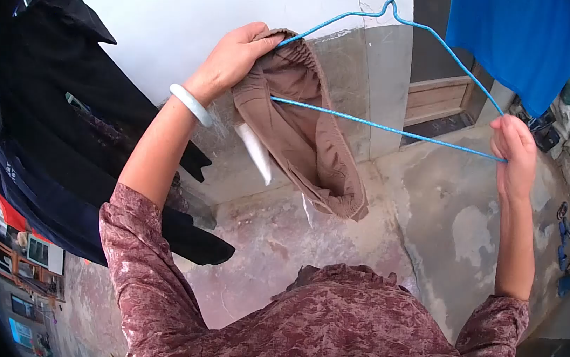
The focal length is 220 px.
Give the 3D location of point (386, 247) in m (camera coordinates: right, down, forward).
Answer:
(0.665, 0.457, 1.255)

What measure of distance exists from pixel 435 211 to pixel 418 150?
1.628 feet

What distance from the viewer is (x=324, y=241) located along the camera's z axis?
1412 millimetres

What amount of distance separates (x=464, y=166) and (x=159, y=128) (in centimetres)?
186.8

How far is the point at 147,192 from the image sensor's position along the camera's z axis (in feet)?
0.76

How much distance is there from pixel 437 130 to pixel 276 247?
160.1 centimetres

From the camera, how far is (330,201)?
1.447ft

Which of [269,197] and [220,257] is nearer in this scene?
[220,257]

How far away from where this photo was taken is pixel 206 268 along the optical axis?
1.54m

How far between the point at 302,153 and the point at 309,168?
0.219 ft

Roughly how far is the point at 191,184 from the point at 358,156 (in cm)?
123.0

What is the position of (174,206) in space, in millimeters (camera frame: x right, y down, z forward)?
(-520, 128, 906)

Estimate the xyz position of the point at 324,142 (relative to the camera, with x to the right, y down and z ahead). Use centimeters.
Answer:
(7.1, -6.5, 37.9)

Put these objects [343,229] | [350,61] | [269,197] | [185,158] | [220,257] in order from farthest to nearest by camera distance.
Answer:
[269,197] → [343,229] → [350,61] → [185,158] → [220,257]

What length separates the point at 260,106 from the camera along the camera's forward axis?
29.1 cm

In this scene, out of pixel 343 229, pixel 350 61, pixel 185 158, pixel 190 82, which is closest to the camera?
pixel 190 82

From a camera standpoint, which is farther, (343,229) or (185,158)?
(343,229)

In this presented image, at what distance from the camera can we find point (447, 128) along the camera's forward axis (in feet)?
4.61

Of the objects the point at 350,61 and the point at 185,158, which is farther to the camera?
the point at 350,61

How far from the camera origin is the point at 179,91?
0.692ft

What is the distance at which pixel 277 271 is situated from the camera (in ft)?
4.65

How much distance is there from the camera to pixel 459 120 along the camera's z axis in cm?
138.4

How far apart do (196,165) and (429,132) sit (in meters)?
1.70
